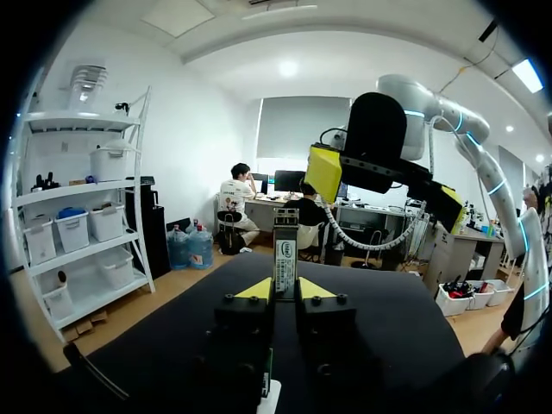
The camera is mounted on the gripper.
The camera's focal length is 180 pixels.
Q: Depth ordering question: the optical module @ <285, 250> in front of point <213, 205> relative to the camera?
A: Yes.
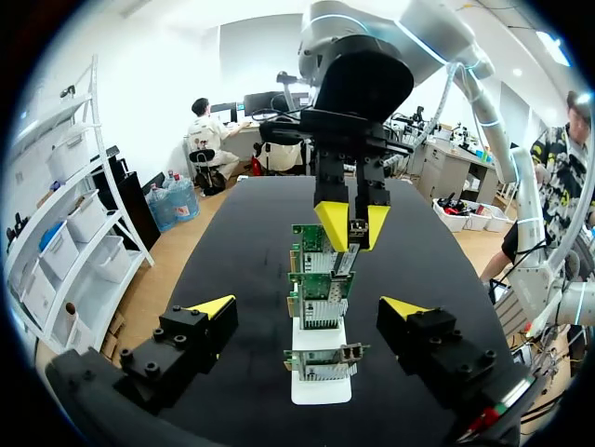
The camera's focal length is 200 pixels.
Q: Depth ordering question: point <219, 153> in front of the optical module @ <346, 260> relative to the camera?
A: No.
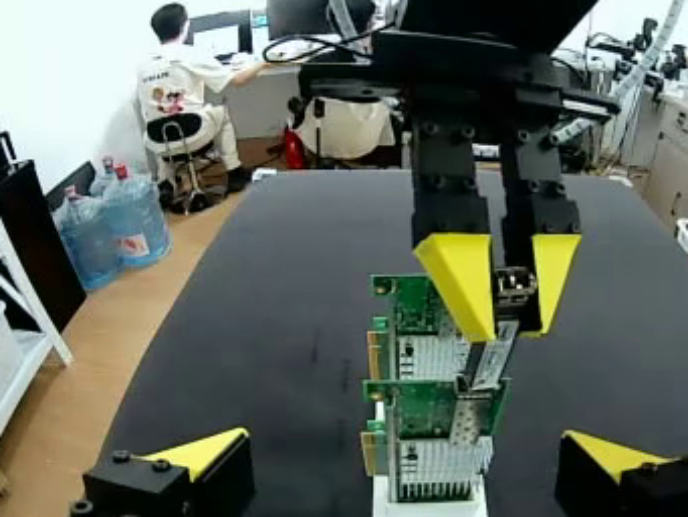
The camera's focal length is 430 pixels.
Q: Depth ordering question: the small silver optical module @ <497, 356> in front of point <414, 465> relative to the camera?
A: Yes.
